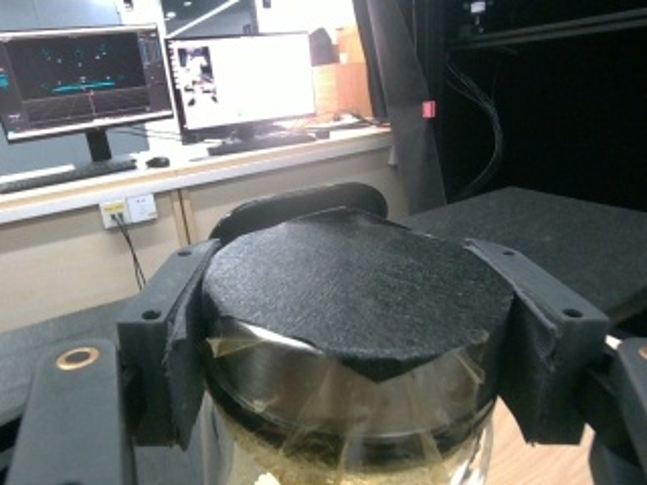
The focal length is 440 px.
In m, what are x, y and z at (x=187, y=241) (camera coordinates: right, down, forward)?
(-0.482, -0.003, 1.521)

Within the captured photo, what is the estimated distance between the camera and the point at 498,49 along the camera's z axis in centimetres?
141.2

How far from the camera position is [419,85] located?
1446mm

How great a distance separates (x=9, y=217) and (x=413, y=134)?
4.237 feet

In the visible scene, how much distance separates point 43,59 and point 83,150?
222.5 cm

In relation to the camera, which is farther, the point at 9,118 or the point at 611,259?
the point at 9,118

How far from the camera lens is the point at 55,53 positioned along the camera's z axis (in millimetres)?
1444

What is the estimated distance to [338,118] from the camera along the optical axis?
7.096ft

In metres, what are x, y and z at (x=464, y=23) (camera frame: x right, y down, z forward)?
(0.436, -0.685, 1.387)

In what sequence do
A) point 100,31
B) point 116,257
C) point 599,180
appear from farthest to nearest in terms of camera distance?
point 100,31, point 116,257, point 599,180

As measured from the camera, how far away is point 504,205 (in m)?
0.43

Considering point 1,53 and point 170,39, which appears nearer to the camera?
point 1,53

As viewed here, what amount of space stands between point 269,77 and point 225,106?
0.22m

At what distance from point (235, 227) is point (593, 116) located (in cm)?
106.1

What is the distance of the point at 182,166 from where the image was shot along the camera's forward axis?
1468mm

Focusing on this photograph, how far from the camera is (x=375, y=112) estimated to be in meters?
2.00

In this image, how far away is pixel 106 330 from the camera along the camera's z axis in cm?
26.7
